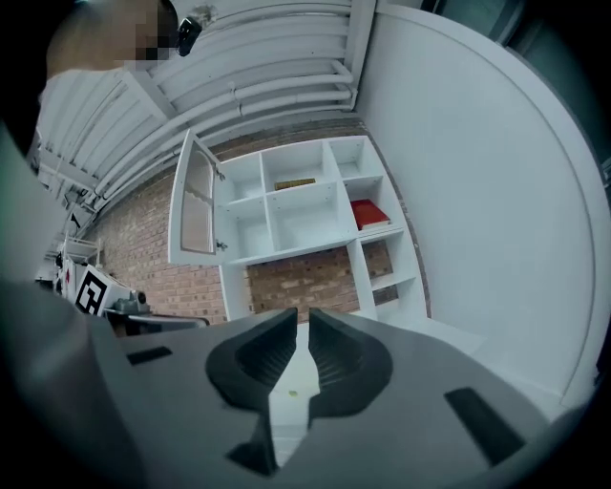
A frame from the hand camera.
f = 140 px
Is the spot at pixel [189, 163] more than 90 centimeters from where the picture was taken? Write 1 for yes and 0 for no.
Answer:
0
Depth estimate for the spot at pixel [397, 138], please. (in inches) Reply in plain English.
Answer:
The depth of the spot at pixel [397, 138] is 33.9 inches.
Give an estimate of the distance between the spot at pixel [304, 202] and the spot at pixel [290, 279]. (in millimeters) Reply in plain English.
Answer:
distance from the spot at pixel [304, 202] to the spot at pixel [290, 279] is roughly 509 millimeters
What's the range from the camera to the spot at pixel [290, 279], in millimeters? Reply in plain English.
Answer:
The spot at pixel [290, 279] appears at a camera distance of 938 millimeters.
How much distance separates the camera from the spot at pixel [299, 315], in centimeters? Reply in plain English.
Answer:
Looking through the camera, the spot at pixel [299, 315] is about 89.3 centimeters away.
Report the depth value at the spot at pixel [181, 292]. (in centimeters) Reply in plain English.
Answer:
The range from the camera to the spot at pixel [181, 292] is 92.9 centimeters.
